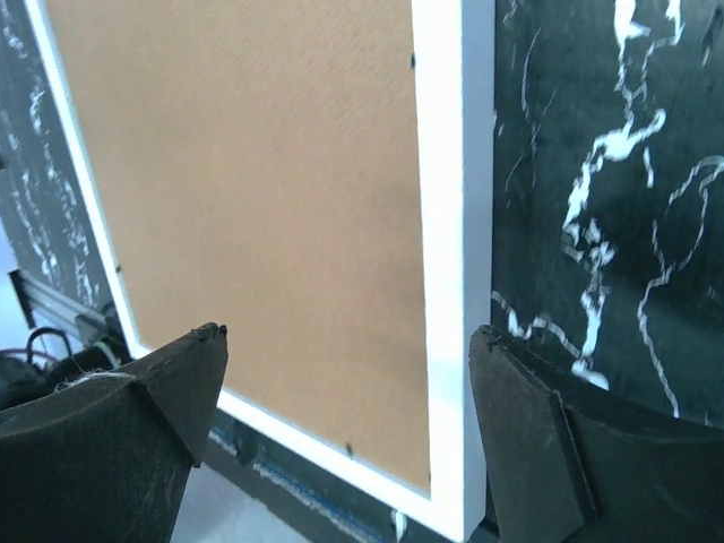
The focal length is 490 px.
From this vantage point, how far off is pixel (80, 70)?
[1] 35.2cm
[2] 16.3cm
1
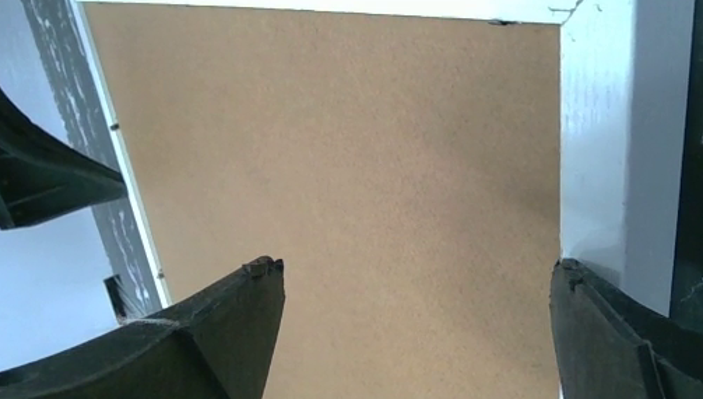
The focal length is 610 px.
From this vantage point, how far off is pixel (284, 375)?
[1] 36.9cm
[2] 16.4cm
[3] 11.0cm
[4] 24.6cm
1
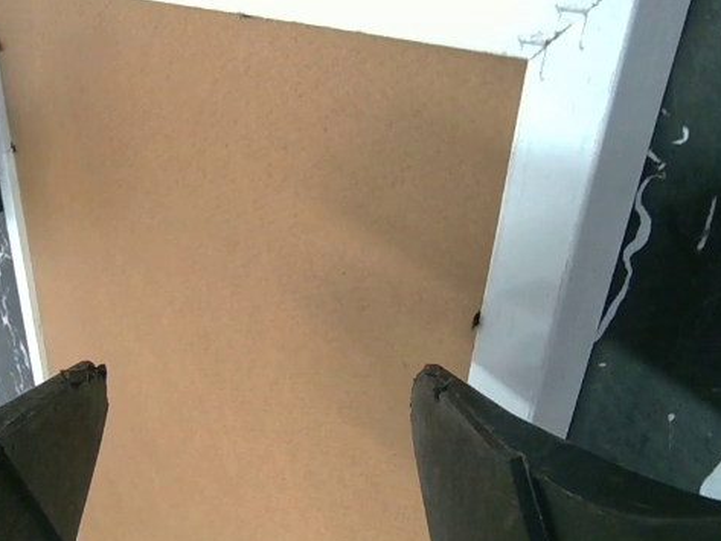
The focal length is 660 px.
From this vantage point, how far off is pixel (704, 415)?
[1] 15.5cm
[2] 5.8cm
[3] 9.5cm
1
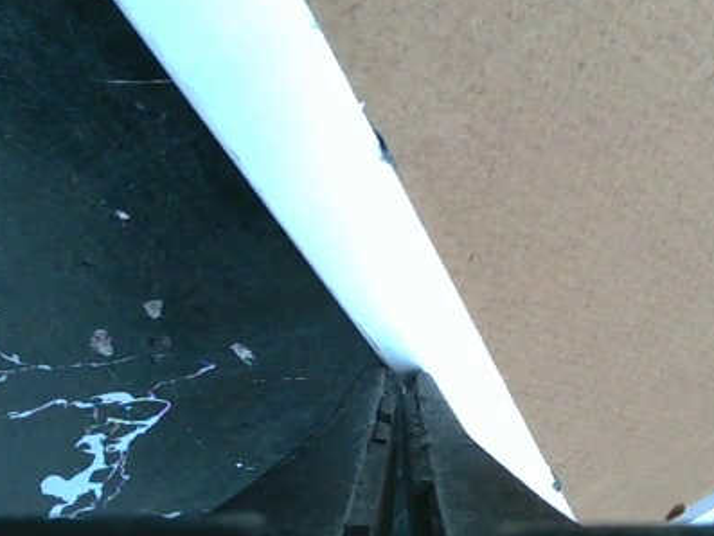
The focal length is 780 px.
From this vantage point, how far off is pixel (173, 245)?
[1] 13.9cm
[2] 23.5cm
1
